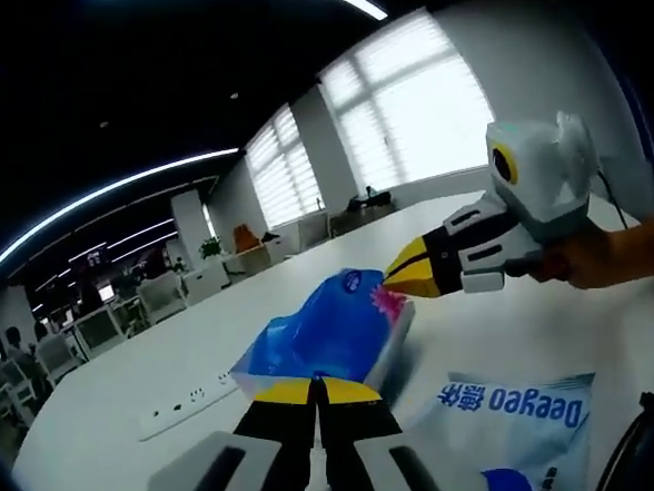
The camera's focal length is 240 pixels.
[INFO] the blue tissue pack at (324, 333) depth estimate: 141 mm.
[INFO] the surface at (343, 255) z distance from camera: 682 mm.
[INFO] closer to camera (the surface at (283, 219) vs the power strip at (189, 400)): The power strip at (189, 400).
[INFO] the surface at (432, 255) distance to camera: 171 mm.
